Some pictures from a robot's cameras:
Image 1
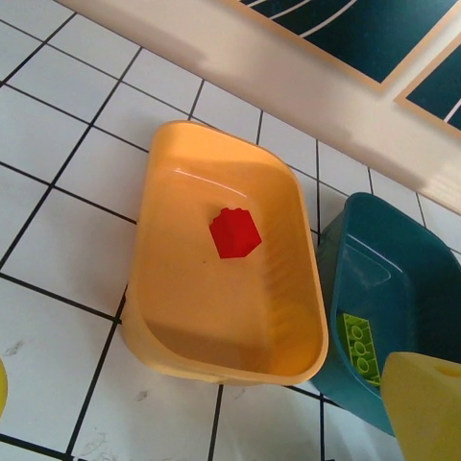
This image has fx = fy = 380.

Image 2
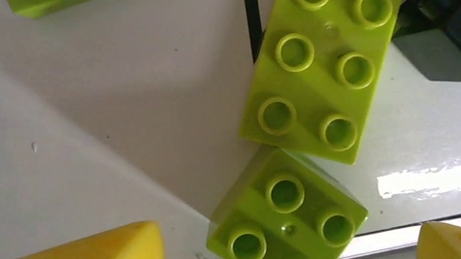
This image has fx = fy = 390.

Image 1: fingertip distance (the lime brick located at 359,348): 33.2 cm
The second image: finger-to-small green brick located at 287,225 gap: 0.4 cm
